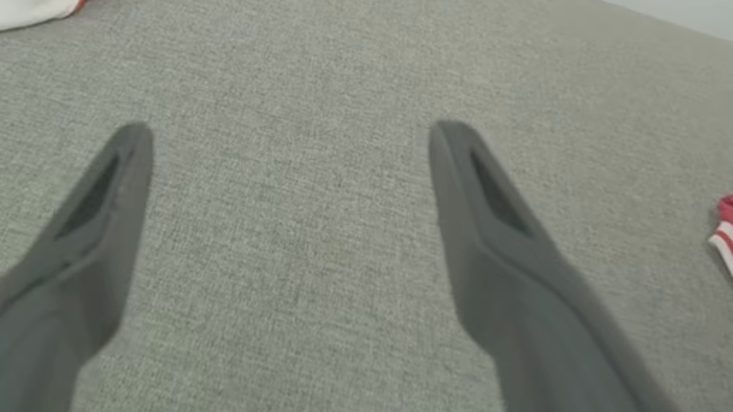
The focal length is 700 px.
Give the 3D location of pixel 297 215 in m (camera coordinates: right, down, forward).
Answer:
(-0.026, 0.003, 0.255)

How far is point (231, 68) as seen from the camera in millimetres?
298

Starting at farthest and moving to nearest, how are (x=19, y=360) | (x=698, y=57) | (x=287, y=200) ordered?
(x=698, y=57)
(x=287, y=200)
(x=19, y=360)

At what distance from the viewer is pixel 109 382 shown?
0.664 ft

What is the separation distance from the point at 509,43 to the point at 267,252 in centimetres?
21.4

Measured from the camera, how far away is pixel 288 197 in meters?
0.260

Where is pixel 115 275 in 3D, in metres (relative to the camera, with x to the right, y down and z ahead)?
(-0.031, 0.009, 0.085)

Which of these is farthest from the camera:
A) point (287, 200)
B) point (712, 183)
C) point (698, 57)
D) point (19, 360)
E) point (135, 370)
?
point (698, 57)

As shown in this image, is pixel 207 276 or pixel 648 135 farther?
pixel 648 135

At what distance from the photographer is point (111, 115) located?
0.853 ft

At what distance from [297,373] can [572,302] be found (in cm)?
15.7

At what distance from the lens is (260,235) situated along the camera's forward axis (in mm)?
245

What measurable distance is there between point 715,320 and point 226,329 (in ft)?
0.618

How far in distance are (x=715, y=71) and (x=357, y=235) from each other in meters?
0.307

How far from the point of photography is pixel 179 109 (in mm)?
272

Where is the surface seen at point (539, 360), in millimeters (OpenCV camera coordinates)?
(17, 15, 74)

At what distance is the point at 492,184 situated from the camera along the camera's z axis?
93mm

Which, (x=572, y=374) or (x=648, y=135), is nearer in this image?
(x=572, y=374)

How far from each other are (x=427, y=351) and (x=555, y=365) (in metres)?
0.168

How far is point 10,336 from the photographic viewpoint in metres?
0.070

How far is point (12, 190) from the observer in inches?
8.94

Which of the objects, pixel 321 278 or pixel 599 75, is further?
pixel 599 75

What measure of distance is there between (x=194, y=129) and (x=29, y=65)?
75 mm
